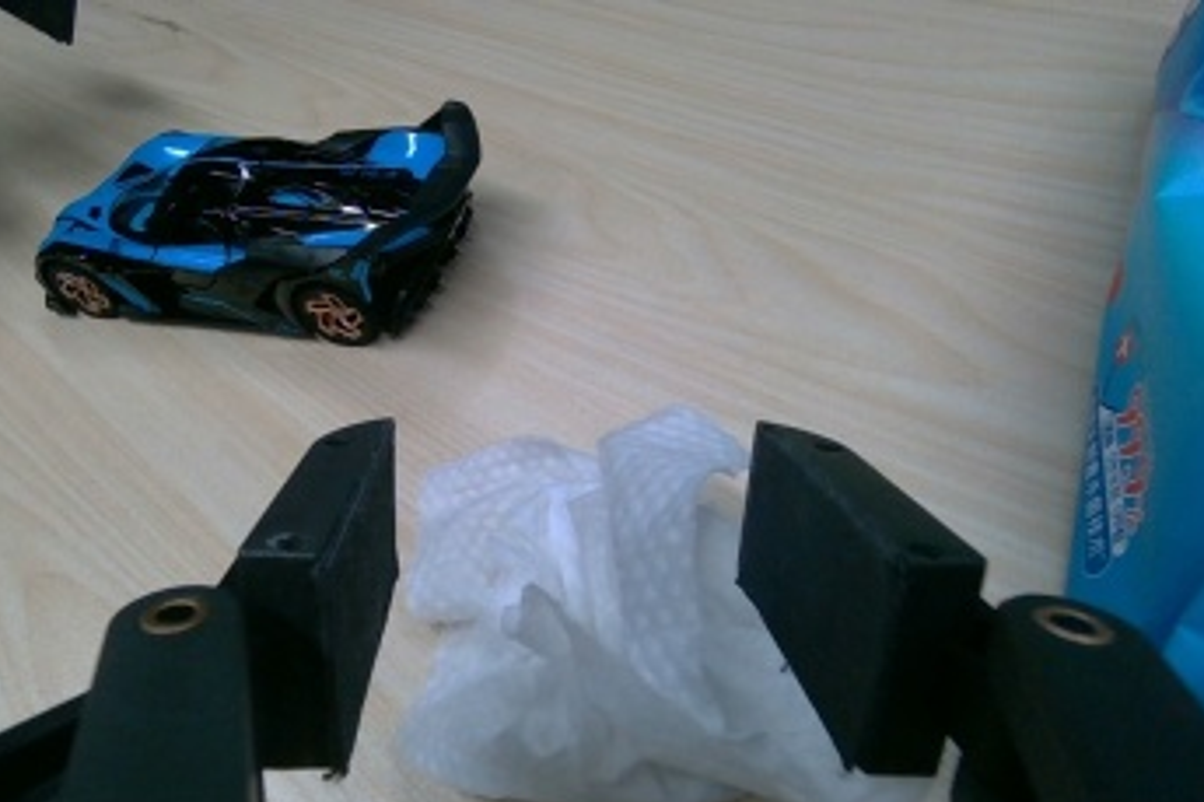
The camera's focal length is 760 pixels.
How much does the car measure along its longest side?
Approximately 0.129 m.
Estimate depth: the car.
Approximately 0.208 m.
